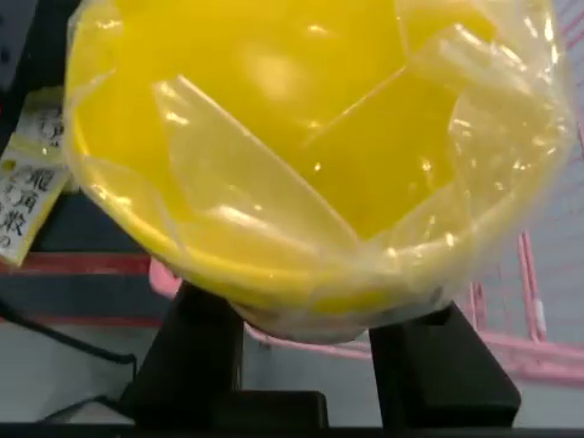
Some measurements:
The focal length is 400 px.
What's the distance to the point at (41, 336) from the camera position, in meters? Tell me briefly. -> The point at (41, 336) appears at a camera distance of 0.990 meters.
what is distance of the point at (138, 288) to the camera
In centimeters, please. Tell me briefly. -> The point at (138, 288) lies at roughly 95.1 centimeters from the camera.
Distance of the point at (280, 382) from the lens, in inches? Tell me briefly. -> In camera coordinates, the point at (280, 382) has a depth of 39.4 inches.
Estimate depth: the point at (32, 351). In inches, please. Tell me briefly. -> From where the picture was taken, the point at (32, 351) is about 38.6 inches away.
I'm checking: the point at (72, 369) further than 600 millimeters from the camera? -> yes
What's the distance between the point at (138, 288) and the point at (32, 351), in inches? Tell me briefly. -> The point at (138, 288) and the point at (32, 351) are 13.2 inches apart.
